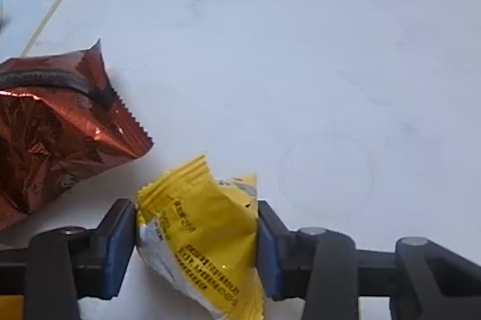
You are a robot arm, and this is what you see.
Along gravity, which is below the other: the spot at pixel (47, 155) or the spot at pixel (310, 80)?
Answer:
the spot at pixel (310, 80)
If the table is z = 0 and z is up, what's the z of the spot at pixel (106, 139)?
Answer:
4.6 centimetres
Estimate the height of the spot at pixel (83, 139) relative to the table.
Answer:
4.6 centimetres
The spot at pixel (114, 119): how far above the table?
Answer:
4.6 centimetres
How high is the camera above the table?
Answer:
17.7 centimetres
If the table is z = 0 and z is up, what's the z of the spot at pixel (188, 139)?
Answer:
0.0 centimetres
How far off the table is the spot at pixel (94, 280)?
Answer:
8.2 centimetres
